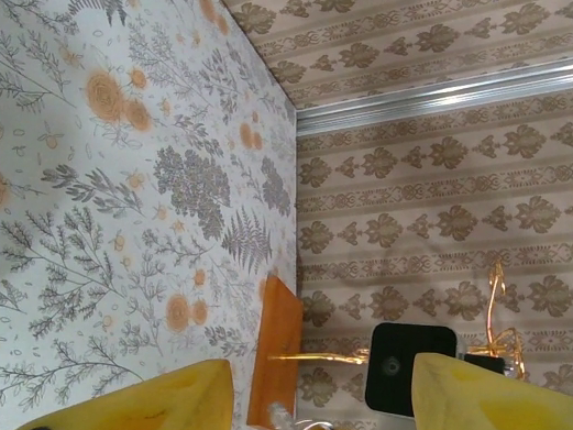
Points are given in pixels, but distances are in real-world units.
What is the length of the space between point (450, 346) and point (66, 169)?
30.5 cm

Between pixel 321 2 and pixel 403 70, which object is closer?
pixel 321 2

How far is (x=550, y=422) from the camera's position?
62mm

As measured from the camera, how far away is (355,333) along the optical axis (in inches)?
30.31

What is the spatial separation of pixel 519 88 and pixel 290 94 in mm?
440

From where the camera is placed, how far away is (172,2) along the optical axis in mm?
509

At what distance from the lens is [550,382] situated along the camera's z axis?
2.073 ft

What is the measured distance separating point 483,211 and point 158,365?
600 mm

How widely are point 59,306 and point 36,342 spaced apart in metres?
0.030

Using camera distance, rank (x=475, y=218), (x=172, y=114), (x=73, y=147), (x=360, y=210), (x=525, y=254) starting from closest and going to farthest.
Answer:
(x=73, y=147) < (x=172, y=114) < (x=525, y=254) < (x=475, y=218) < (x=360, y=210)

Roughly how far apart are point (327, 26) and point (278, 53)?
103 millimetres

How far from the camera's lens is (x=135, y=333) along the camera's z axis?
39.2 cm

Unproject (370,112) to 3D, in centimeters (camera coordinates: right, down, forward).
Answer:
(17.4, -21.1, 87.8)

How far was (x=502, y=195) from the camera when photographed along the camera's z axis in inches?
29.26

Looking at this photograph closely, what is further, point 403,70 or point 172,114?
point 403,70

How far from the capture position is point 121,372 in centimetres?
37.0

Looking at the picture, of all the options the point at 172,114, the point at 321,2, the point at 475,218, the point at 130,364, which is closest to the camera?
the point at 130,364

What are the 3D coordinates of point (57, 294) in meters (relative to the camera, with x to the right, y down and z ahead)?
(-0.167, 0.058, 0.323)

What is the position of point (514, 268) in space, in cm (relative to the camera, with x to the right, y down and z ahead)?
(38.8, 9.2, 70.1)

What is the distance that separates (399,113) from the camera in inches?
33.91

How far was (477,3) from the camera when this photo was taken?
2.081 feet

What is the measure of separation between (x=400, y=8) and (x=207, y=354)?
0.569 metres

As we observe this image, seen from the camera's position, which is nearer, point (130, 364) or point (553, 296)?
point (130, 364)
